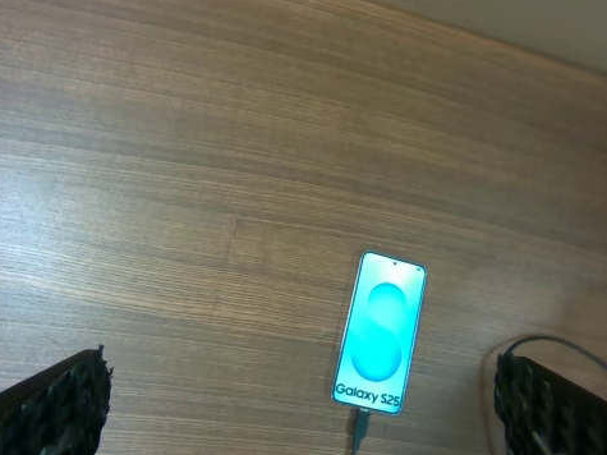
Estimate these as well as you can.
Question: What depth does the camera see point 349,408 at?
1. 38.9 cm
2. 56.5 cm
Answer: 1.

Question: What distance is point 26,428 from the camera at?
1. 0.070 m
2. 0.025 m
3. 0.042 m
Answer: 1.

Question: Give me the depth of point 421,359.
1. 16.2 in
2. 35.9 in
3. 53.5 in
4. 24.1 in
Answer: 1.

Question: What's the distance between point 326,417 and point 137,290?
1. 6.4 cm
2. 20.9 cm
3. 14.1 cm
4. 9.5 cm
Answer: 2.

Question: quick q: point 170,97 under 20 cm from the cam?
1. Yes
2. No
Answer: 2.

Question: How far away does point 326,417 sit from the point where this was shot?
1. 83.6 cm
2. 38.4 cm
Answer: 2.

